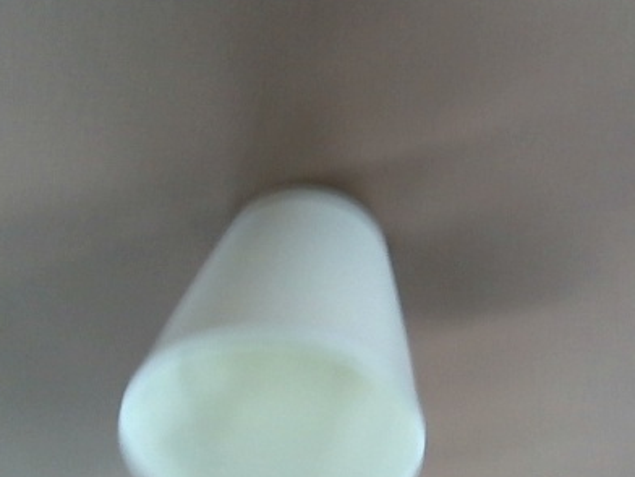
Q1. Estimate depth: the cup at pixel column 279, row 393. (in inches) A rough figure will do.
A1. 6

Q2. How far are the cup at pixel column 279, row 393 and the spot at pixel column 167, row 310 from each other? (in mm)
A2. 97

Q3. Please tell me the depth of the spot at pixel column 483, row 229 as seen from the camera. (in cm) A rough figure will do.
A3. 21

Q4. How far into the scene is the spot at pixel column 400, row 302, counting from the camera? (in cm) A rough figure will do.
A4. 23

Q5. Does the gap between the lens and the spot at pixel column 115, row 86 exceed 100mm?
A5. Yes

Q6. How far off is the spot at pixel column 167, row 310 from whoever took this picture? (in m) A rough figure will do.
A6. 0.24

